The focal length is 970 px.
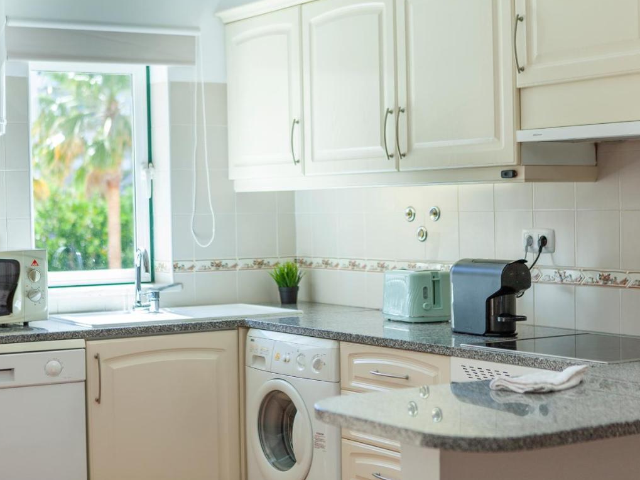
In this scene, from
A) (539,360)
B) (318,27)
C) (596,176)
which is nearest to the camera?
(539,360)

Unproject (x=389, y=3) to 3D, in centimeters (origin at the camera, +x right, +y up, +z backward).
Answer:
(24, 83, -340)

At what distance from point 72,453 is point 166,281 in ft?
3.43

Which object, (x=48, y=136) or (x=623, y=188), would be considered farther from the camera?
(x=48, y=136)

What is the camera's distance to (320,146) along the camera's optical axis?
3.78m

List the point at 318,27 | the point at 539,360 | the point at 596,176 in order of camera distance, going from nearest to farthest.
the point at 539,360, the point at 596,176, the point at 318,27

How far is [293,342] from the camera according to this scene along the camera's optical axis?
137 inches

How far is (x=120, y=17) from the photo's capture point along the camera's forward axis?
4.09 metres

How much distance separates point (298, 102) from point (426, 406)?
87.5 inches

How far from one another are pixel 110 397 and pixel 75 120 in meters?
1.29

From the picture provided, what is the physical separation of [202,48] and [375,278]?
128 centimetres

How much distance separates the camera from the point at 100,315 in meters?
3.97

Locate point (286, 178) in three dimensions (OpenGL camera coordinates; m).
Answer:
(-0.14, 0.25, -3.97)

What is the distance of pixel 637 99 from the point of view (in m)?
2.63

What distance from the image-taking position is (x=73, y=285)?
410cm

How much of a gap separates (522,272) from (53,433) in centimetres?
172

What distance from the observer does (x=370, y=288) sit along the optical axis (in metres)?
4.10

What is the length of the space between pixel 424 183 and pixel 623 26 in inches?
36.8

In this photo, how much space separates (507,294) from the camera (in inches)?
122

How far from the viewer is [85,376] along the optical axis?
11.4ft

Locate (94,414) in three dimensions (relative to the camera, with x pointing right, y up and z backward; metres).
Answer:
(-0.82, -0.64, -3.49)

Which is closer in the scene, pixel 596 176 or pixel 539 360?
pixel 539 360

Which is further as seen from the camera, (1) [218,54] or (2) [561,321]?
(1) [218,54]
